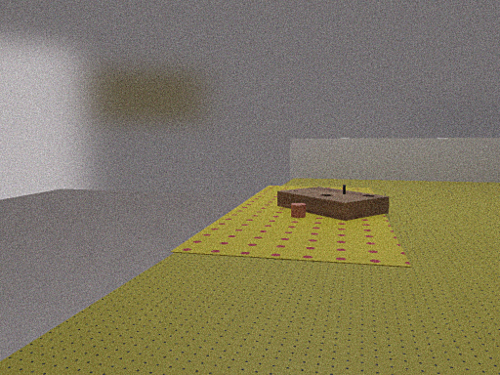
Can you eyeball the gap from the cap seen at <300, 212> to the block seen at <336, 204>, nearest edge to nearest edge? 0.023 m
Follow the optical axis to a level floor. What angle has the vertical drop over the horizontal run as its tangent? 7 degrees
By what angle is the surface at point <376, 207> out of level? 90 degrees
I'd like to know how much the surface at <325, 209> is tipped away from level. 90 degrees
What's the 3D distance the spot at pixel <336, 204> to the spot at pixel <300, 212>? 0.059 m
